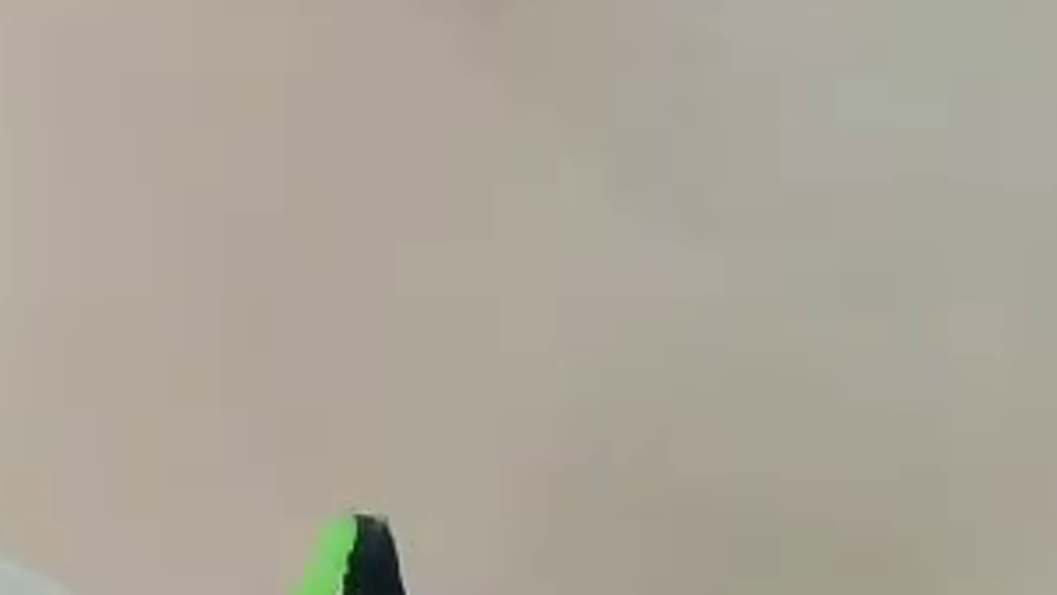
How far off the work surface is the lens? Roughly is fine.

About 0.48 m.

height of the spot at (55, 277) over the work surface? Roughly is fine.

About 0.00 m.

